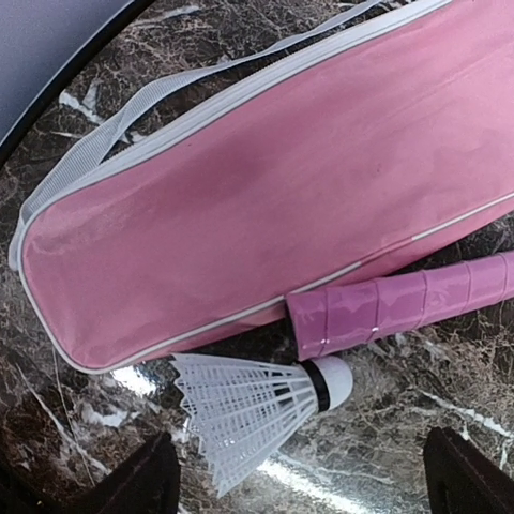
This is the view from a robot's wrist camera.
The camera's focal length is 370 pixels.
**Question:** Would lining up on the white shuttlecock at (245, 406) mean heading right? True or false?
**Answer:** False

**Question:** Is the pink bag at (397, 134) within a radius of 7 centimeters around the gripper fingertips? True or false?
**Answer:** False

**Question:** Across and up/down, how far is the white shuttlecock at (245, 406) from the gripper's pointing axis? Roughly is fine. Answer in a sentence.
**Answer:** The alignment correction needed for the white shuttlecock at (245, 406) in the tool frame is 2 centimeters to the left and 2 centimeters down.

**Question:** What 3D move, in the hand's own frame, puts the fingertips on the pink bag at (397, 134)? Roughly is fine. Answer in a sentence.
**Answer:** The hand-frame displacement from the fingertips to the pink bag at (397, 134) is 5 centimeters to the right, 7 centimeters up and 13 centimeters forward.

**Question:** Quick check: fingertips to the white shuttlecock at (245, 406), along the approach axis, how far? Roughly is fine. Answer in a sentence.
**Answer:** The forward offset of the white shuttlecock at (245, 406) from the gripper's fingertips along the tool axis is 4 centimeters.

